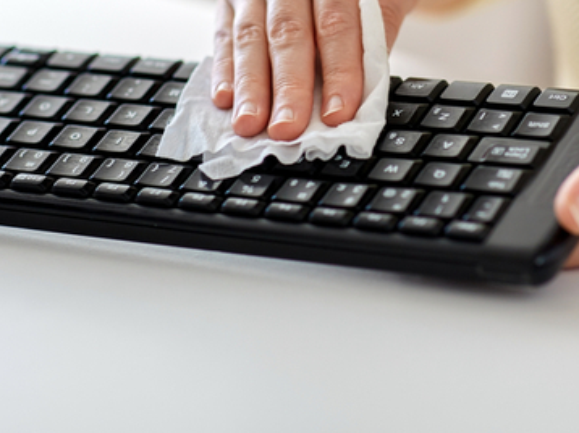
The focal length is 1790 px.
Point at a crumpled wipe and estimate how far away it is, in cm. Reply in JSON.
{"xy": [316, 138], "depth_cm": 69.7}
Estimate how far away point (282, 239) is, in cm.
66.6
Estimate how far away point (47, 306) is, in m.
0.66
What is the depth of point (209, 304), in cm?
66.0
